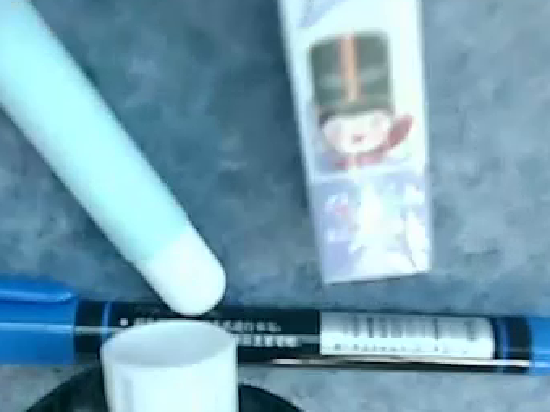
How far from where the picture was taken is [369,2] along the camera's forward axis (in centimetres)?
9.1

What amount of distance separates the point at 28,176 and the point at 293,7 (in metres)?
0.05

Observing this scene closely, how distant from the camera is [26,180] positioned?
115 millimetres

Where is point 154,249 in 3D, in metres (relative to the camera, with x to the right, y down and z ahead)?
(-0.018, 0.007, 0.110)

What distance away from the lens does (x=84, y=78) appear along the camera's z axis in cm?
10.5

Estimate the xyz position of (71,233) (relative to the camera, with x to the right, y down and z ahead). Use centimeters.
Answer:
(-3.4, 0.5, 12.0)

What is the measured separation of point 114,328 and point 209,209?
2.5cm

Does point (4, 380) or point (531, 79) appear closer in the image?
point (531, 79)

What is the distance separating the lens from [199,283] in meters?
0.11

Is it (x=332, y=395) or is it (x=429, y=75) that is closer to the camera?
(x=429, y=75)

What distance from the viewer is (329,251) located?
0.11 meters

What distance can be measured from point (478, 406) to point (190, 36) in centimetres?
8.6

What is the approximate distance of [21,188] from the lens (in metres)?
0.12

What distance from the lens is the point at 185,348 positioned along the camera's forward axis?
10.7 cm

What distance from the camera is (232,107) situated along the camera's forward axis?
11.1cm

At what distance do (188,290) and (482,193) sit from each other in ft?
0.16

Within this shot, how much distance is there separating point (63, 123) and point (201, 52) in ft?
0.07

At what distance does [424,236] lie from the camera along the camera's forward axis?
10.5cm

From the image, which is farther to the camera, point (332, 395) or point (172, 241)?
point (332, 395)

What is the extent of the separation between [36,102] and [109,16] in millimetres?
16

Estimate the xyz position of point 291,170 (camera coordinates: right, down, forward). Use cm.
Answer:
(0.3, -0.6, 11.6)
